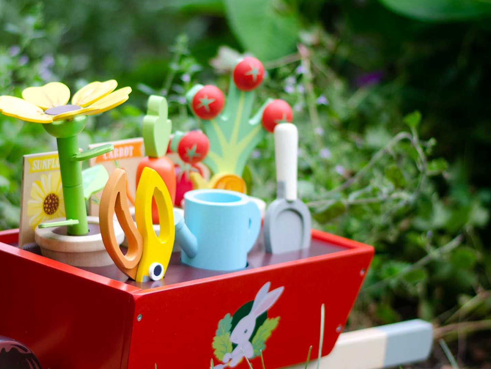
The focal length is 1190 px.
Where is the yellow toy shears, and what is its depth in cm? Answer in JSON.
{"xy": [141, 231], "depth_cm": 76.5}
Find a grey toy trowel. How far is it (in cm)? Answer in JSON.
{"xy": [286, 204], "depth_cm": 85.1}
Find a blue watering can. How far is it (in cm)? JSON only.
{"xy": [217, 229], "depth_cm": 79.9}
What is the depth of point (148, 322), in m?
0.746
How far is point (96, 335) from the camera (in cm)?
76.4
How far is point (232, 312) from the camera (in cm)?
79.3
